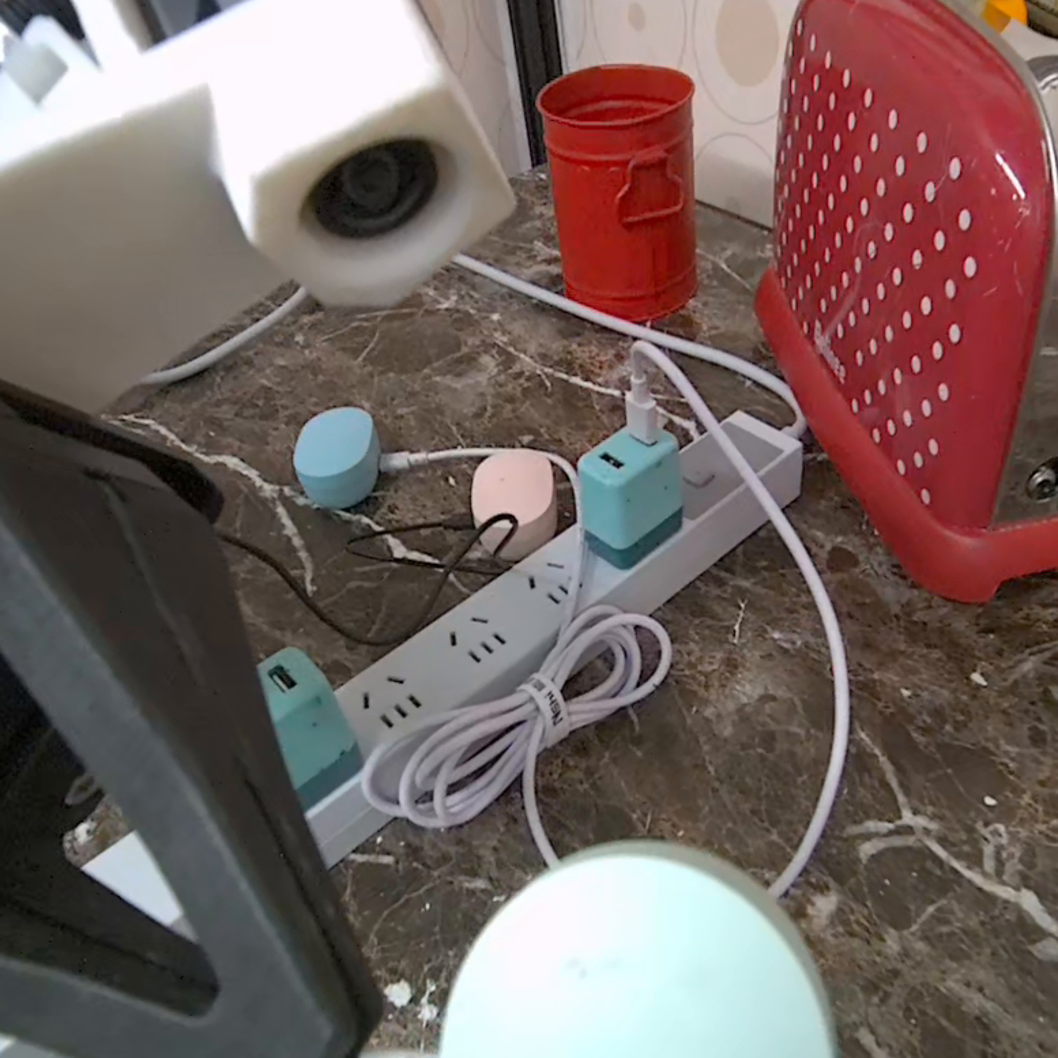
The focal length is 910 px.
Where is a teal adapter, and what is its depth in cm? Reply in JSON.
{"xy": [322, 756], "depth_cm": 31.7}
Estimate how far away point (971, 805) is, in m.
0.342
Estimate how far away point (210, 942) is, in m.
0.108
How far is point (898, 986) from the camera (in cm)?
30.0
